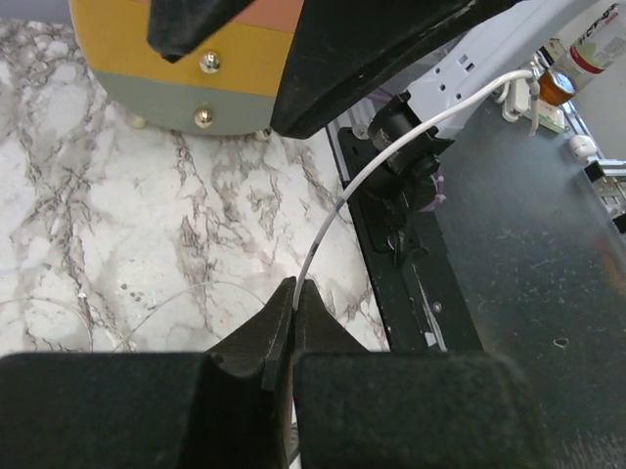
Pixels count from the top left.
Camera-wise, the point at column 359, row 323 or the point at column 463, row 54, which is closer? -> The point at column 463, row 54.
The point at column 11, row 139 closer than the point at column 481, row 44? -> No.
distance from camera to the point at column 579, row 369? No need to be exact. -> 517 millimetres.
